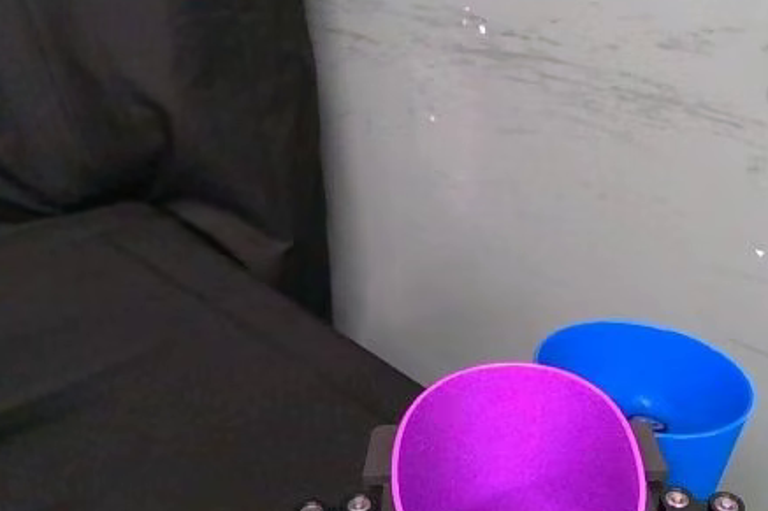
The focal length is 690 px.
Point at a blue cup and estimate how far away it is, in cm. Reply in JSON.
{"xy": [663, 374], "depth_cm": 27.1}
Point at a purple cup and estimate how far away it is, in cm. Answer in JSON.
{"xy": [510, 445], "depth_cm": 16.4}
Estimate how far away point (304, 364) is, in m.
0.505
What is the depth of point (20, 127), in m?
0.656
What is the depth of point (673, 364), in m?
0.268
